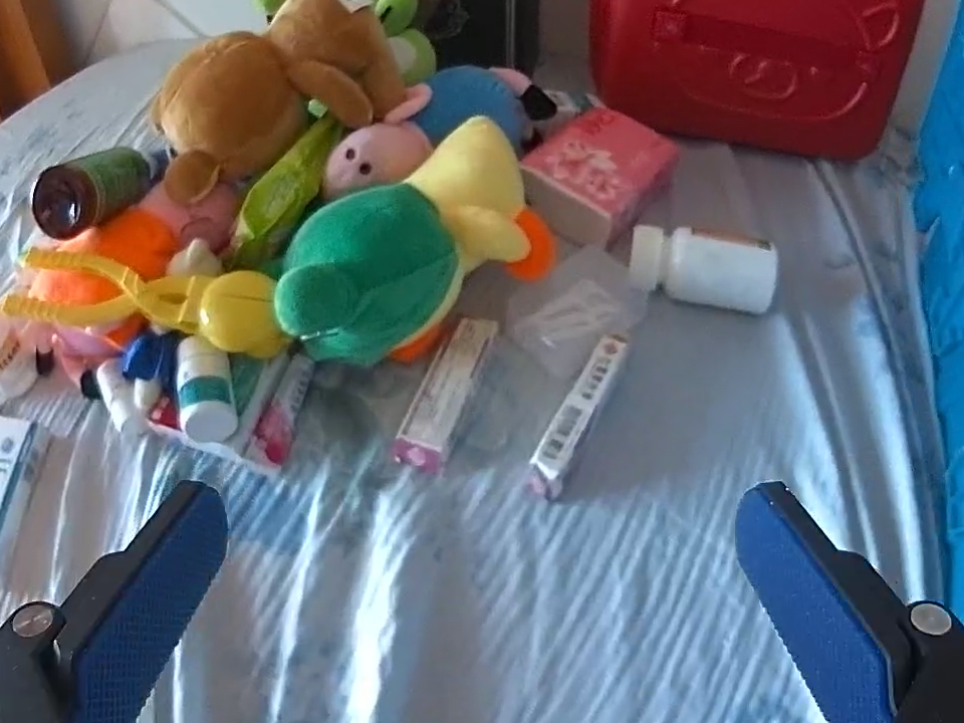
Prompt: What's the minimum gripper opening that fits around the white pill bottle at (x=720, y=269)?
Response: ~5 cm

